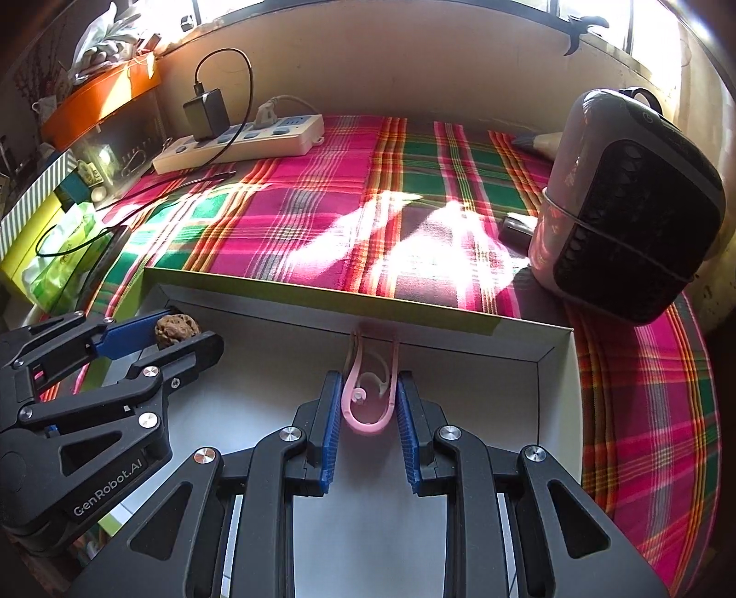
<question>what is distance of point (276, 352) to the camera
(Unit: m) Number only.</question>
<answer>0.141</answer>
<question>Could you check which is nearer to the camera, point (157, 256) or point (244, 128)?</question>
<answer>point (157, 256)</answer>
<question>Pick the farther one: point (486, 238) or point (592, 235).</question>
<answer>point (486, 238)</answer>
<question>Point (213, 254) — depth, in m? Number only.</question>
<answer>0.187</answer>
